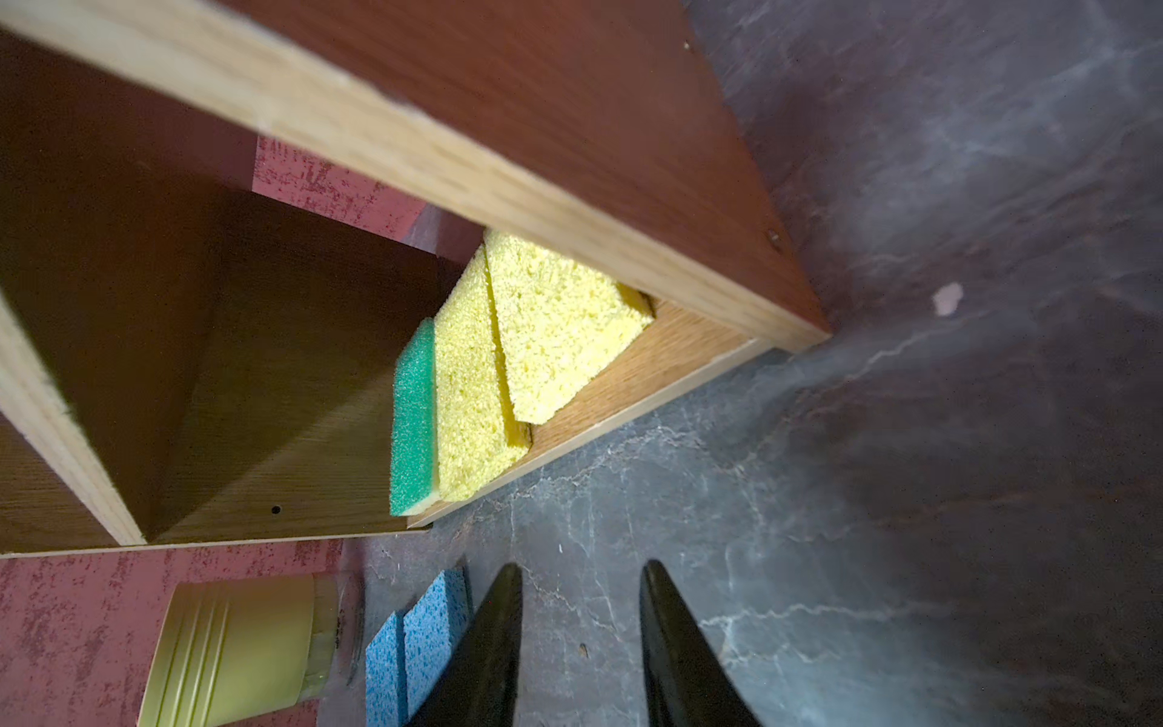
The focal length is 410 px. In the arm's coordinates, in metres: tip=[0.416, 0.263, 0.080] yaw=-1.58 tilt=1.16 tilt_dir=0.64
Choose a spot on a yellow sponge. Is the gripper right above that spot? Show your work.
Yellow sponge: at (571, 316)
Going straight down, the gripper lands at: (732, 565)
Offset right in the picture ≈ -0.030 m
Offset up in the picture ≈ 0.082 m
Picture right, in the arm's axes = (cos(yaw), sin(yaw)) = (cos(-1.58), sin(-1.58)) = (-0.009, -1.000)
Picture up, in the arm's axes = (-sin(yaw), cos(yaw)) = (1.000, -0.009)
Move = offset right × picture right + offset up × picture up = -0.030 × (-0.009, -1.000) + 0.082 × (1.000, -0.009) = (0.082, 0.029) m
Goal = tip + move = (0.416, 0.263) + (0.082, 0.029) = (0.498, 0.292) m
Length of the move = √(0.082² + 0.029²) = 0.087 m
Lined up (within 0.02 m)? 0.087 ≥ 0.02, so no
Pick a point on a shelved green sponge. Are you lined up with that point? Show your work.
Shelved green sponge: at (414, 417)
Going straight down, the gripper lands at: (732, 565)
Offset right in the picture ≈ -0.193 m
Offset up in the picture ≈ 0.072 m
Picture right, in the arm's axes = (cos(yaw), sin(yaw)) = (cos(-1.58), sin(-1.58)) = (-0.009, -1.000)
Picture up, in the arm's axes = (-sin(yaw), cos(yaw)) = (1.000, -0.009)
Move = offset right × picture right + offset up × picture up = -0.193 × (-0.009, -1.000) + 0.072 × (1.000, -0.009) = (0.074, 0.192) m
Goal = tip + move = (0.416, 0.263) + (0.074, 0.192) = (0.490, 0.455) m
Length of the move = √(0.074² + 0.192²) = 0.206 m
Lined up (within 0.02 m)? 0.206 ≥ 0.02, so no
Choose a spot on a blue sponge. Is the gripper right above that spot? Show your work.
Blue sponge: at (438, 619)
Going straight down, the gripper lands at: (732, 565)
Offset right in the picture ≈ -0.202 m
Offset up in the picture ≈ -0.042 m
Picture right, in the arm's axes = (cos(yaw), sin(yaw)) = (cos(-1.58), sin(-1.58)) = (-0.009, -1.000)
Picture up, in the arm's axes = (-sin(yaw), cos(yaw)) = (1.000, -0.009)
Move = offset right × picture right + offset up × picture up = -0.202 × (-0.009, -1.000) + (-0.042) × (1.000, -0.009) = (-0.040, 0.202) m
Goal = tip + move = (0.416, 0.263) + (-0.040, 0.202) = (0.376, 0.465) m
Length of the move = √((-0.040)² + 0.202²) = 0.206 m
Lined up (within 0.02 m)? 0.206 ≥ 0.02, so no
